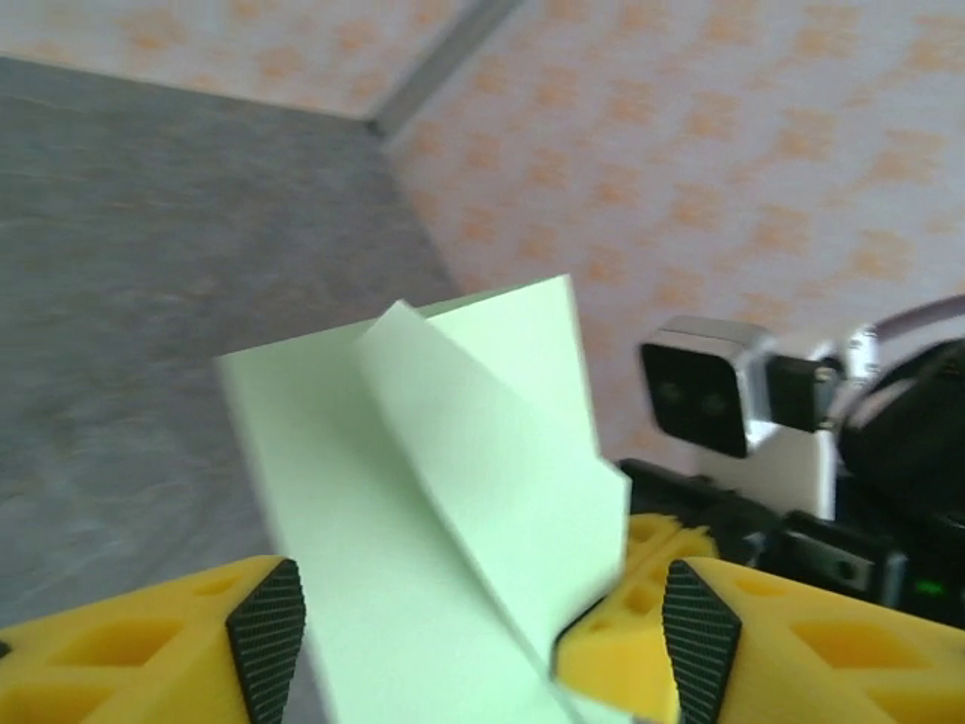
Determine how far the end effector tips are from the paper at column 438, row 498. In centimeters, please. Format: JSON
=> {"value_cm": 4}
